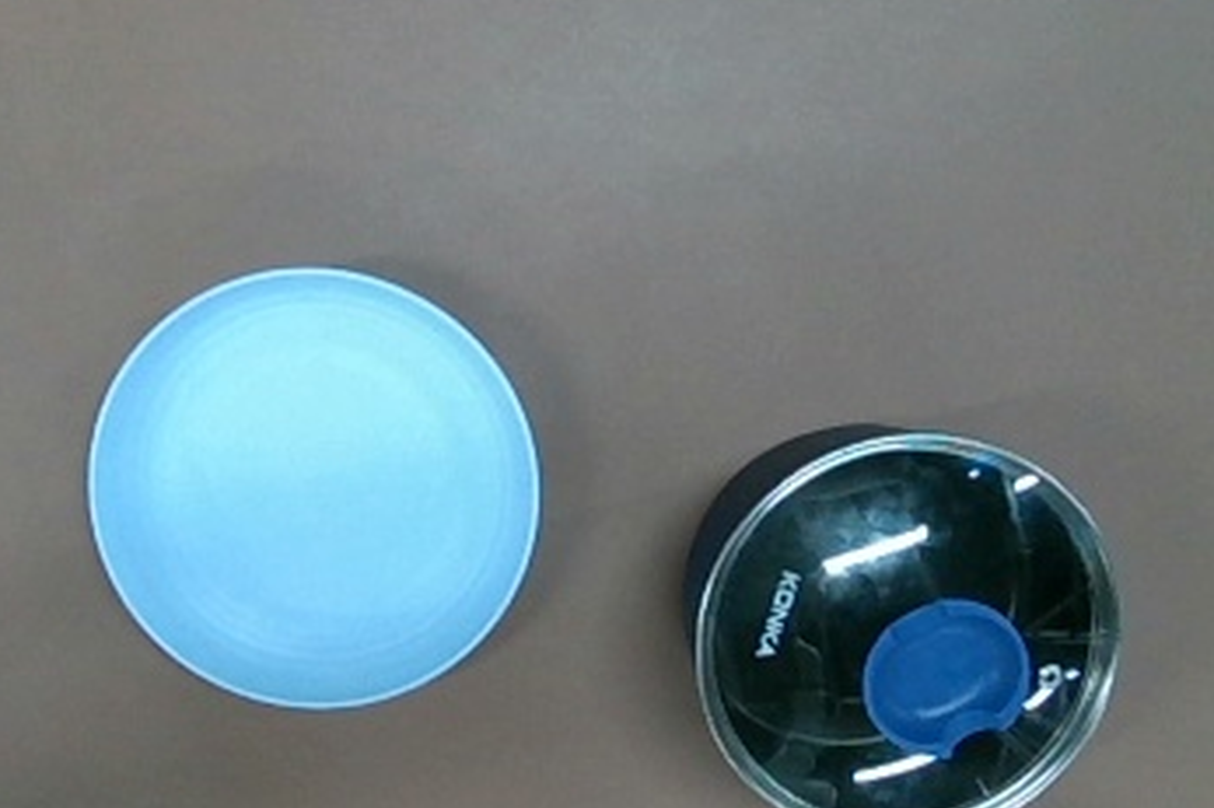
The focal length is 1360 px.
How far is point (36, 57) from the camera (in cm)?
58.9
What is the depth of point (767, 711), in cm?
55.4
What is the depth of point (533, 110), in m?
0.591
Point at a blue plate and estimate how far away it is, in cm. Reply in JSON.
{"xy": [313, 456], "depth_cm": 61.4}
